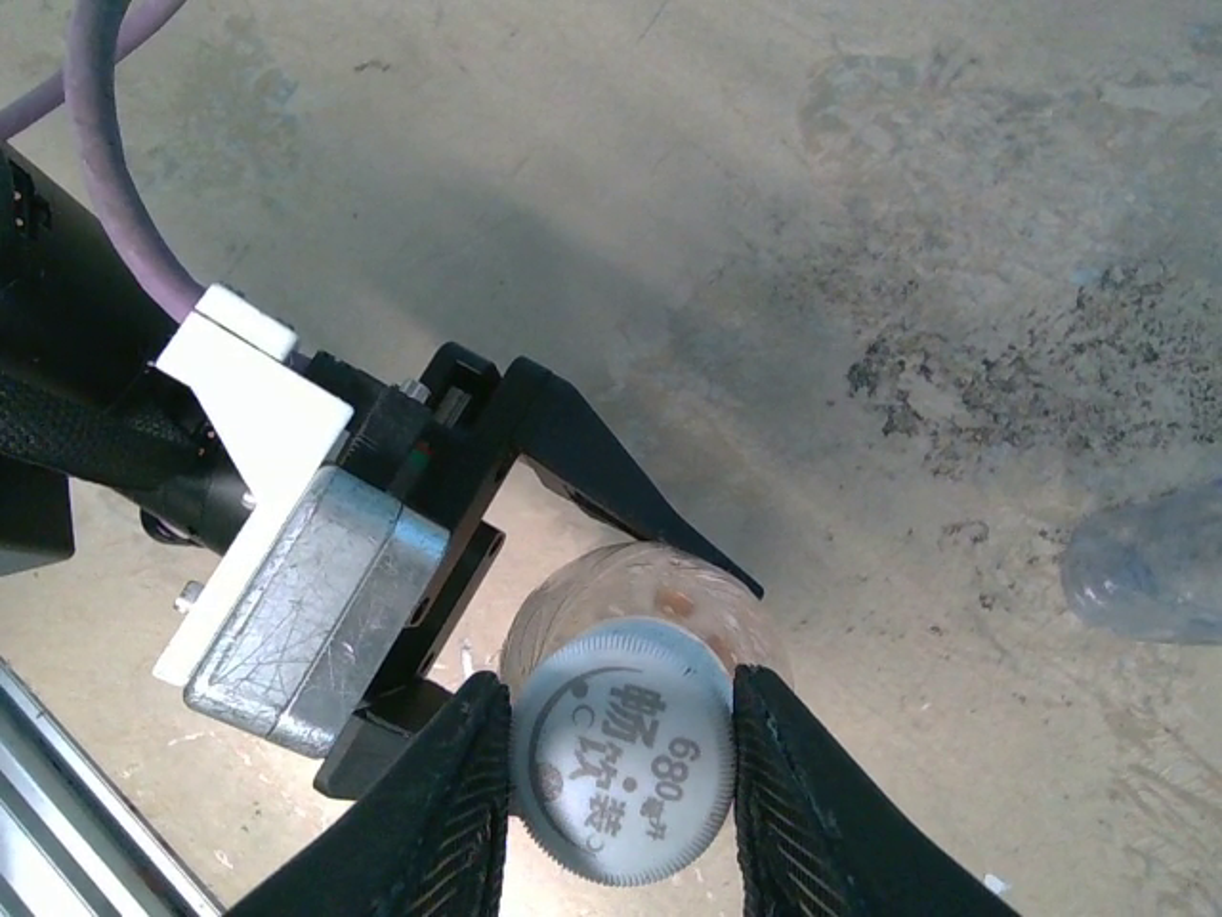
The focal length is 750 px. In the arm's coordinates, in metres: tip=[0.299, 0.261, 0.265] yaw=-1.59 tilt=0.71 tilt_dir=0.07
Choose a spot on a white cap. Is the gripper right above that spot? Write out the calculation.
White cap: pixel (627, 772)
Where the gripper would land: (622, 709)
Offset right in the picture: about 0.000 m
Offset up in the picture: about -0.008 m
Picture right, in the arm's axes = (cos(yaw), sin(yaw)) = (cos(-1.59), sin(-1.59)) = (-0.019, -1.000)
Picture up, in the arm's axes = (-sin(yaw), cos(yaw)) = (1.000, -0.019)
Move = offset right * picture right + offset up * picture up = 0.000 * (-0.019, -1.000) + (-0.008) * (1.000, -0.019) = (-0.008, 0.000) m
New position = tip + move = (0.299, 0.261) + (-0.008, 0.000) = (0.291, 0.261) m
Length of the move = sqrt((-0.008)^2 + 0.000^2) = 0.008 m
Lined up (within 0.02 m)? 0.008 < 0.02, so yes
